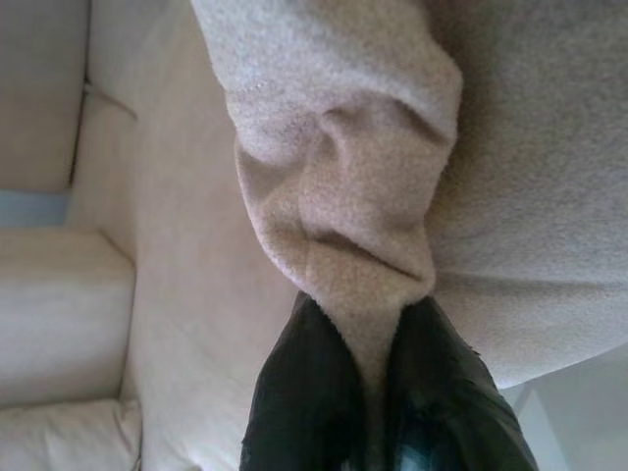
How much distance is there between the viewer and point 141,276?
805mm

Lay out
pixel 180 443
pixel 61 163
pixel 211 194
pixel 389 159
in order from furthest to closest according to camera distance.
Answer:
pixel 61 163, pixel 180 443, pixel 211 194, pixel 389 159

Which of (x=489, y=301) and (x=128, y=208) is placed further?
(x=128, y=208)

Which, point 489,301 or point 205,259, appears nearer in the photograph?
point 489,301

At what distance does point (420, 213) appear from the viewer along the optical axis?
0.066 meters

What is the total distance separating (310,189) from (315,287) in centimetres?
1.6

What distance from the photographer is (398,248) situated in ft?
0.209

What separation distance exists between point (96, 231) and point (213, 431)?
53.0cm

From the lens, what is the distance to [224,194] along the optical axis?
1.799ft

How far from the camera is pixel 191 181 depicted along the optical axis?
2.004 ft

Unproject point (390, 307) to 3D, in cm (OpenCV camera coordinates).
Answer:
(1.1, 1.1, 6.2)

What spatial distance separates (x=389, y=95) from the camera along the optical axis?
5.9cm

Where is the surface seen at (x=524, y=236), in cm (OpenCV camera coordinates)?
(4.3, 0.0, 8.3)

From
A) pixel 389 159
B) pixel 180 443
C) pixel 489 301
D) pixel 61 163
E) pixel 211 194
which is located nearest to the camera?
pixel 389 159

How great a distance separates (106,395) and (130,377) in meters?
0.072

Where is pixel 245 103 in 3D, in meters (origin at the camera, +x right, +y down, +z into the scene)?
(-0.013, -0.024, 0.073)

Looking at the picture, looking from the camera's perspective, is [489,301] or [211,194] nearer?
[489,301]

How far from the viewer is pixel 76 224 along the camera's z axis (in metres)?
0.992

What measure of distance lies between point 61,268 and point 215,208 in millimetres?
428

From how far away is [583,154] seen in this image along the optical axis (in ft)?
0.211

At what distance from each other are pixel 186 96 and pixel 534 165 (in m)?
0.619

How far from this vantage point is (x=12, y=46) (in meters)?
0.824

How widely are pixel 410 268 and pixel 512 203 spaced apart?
0.089 feet
